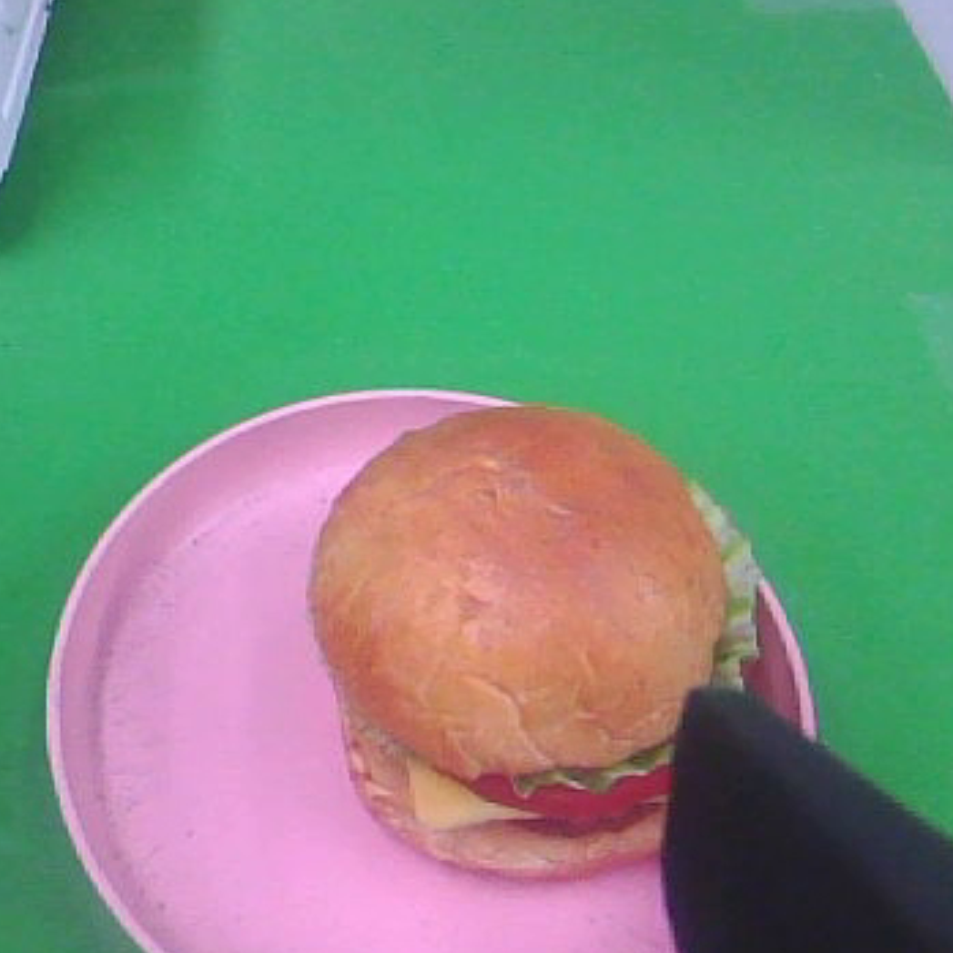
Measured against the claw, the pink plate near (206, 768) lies left.
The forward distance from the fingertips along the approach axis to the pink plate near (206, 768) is 223 millimeters.
